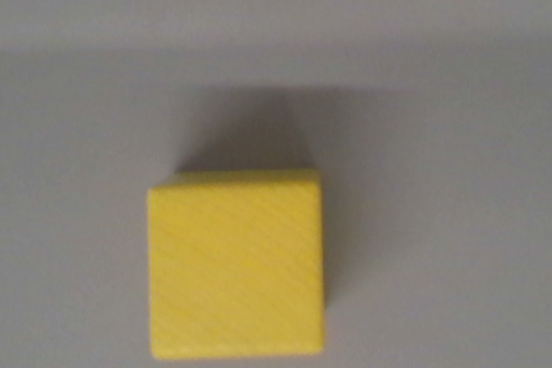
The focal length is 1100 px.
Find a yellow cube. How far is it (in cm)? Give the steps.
Pixel: (235, 237)
Endpoints: (151, 266), (322, 262)
Size in pixels = √((322 - 151)² + (266 - 262)²) = 171 px
Physical size ≈ 4.3 cm
Depth = focal length × physical size / size in pixels = 1100 × 4.3 / 171 = 27.7 cm
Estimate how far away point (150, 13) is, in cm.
31.5
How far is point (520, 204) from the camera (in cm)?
31.8
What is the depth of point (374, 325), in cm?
32.0
